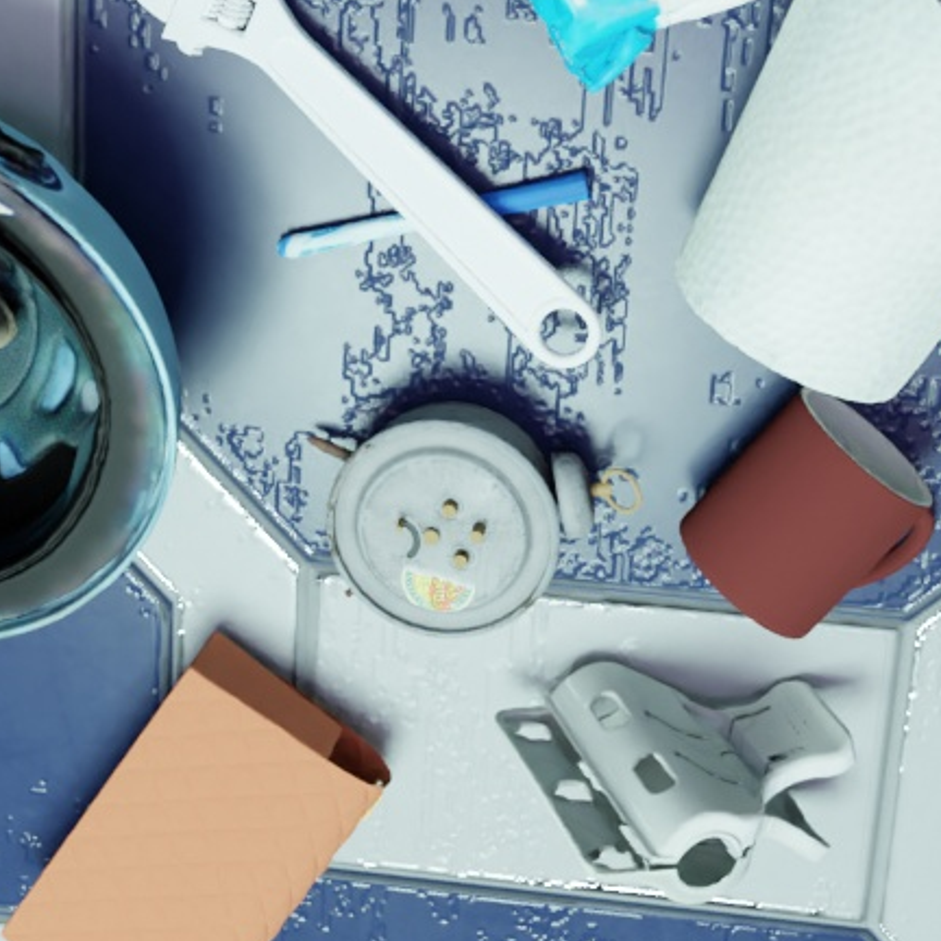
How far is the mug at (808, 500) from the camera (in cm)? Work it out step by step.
Edge pixels: (888, 438), (731, 605)
True span ≈ 10.0 cm
Span in the image = √((888 - 731)² + (605 - 438)²) = 229 px
Focal length ≈ 2000 px
Depth = focal length · true span / span in the image = 2000 · 10.0 / 229 = 87.3 cm
